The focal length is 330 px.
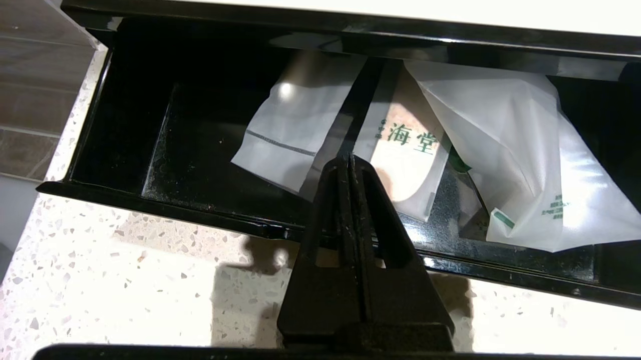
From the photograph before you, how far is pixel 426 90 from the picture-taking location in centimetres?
11.7

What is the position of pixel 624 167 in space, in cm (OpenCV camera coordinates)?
(11.6, -0.6, 12.3)

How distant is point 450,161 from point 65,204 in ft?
0.63

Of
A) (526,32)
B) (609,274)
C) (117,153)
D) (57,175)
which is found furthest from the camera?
(57,175)

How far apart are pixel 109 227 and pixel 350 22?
0.15 m

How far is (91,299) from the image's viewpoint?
0.515ft

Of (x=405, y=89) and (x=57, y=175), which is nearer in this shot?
(x=405, y=89)

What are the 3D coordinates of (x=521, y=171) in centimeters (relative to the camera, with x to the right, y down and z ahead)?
(6.9, -0.4, 11.0)

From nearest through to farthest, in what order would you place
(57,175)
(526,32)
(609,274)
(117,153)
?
(526,32)
(609,274)
(117,153)
(57,175)

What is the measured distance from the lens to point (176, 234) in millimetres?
159

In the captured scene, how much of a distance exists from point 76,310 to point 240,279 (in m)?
0.08

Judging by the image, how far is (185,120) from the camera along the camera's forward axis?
166 mm

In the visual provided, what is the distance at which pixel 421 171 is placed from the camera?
12.9cm

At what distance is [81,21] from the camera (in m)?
0.12

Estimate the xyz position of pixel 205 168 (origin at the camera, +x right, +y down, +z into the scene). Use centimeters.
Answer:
(-5.7, -0.7, 16.0)

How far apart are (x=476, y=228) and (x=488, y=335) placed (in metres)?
0.05

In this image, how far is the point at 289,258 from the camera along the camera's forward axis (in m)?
0.15

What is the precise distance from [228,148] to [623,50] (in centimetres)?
14.8

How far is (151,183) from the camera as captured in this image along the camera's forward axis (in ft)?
0.53

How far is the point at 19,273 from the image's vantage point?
6.47 inches

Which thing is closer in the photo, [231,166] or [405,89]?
[405,89]

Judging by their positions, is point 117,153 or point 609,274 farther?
point 117,153

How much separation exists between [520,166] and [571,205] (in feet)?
0.07
